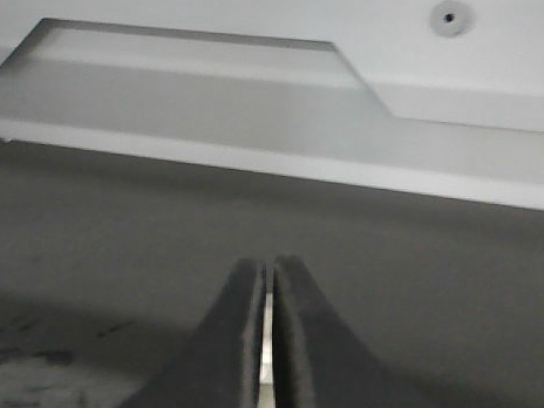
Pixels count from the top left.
Question: Which has the larger distance to the camera, point (x=345, y=314) or point (x=381, y=237)?
Answer: point (x=381, y=237)

Question: So how far is point (x=311, y=359) from point (x=151, y=218) (cm)? Spell it out.
Answer: seventy-three centimetres

Question: Distance of point (x=26, y=9) from the lens (cm)? Spell it out.
Answer: ninety-nine centimetres

Question: From the camera's viewpoint, is point (x=101, y=312) closer in than point (x=468, y=25)? Return a boolean.
Answer: true

Question: please estimate depth for point (x=311, y=359)
Give it in cm. Spell it out.
Answer: eight centimetres

Question: How far back from the lens is point (x=151, y=218) (cm)? Spell it out.
Answer: eighty centimetres

Question: Give me the direct distance from point (x=381, y=237) to point (x=26, y=9). Give it in cm. Spell it out.
Answer: seventy-two centimetres

